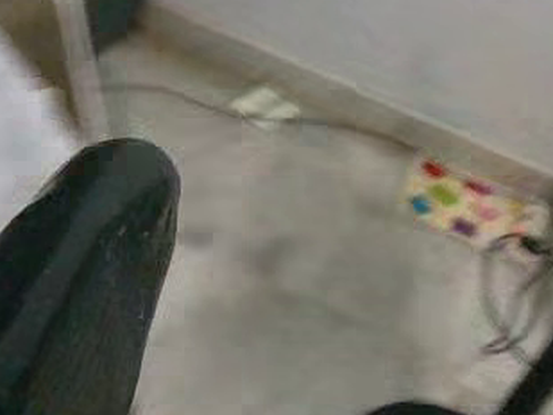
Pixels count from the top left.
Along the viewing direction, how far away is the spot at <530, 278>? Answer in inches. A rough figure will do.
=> It's about 48 inches away.
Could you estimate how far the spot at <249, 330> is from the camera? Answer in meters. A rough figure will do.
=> The spot at <249, 330> sits about 1.02 meters away.
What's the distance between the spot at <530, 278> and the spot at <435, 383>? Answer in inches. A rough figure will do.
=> It's about 12 inches.
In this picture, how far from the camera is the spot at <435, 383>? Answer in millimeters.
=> Roughly 1025 millimeters.
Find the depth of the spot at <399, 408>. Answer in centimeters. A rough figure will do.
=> 96 centimeters from the camera.
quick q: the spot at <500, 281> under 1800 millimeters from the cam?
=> yep
